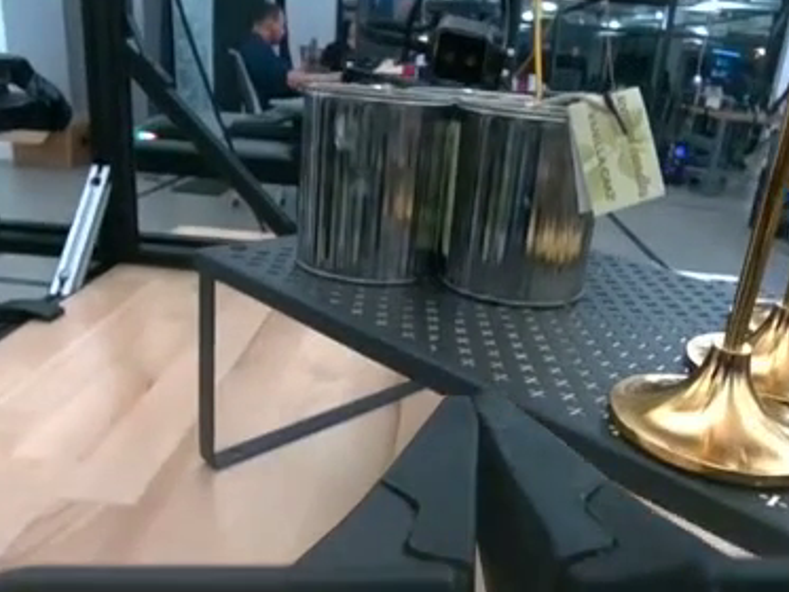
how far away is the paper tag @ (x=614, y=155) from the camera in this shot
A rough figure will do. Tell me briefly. The depth is 12 inches.
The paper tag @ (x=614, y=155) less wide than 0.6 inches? nope
